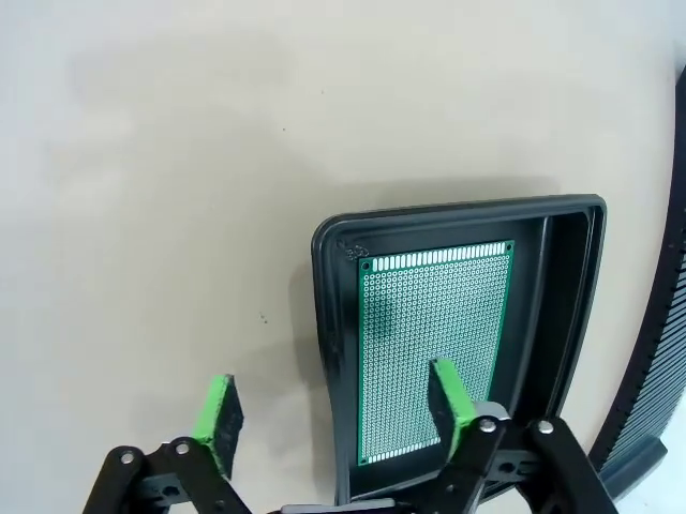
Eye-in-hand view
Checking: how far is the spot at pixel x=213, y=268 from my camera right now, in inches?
Estimated at 5.3 in.
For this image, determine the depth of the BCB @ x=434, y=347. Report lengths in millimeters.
Around 176 mm.
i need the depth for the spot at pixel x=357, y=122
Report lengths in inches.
It's 5.2 in away.
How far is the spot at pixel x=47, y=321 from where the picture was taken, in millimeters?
118 mm, roughly.
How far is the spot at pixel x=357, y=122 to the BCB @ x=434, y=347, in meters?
Approximately 0.107 m.
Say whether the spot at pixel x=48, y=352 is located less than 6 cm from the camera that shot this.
no
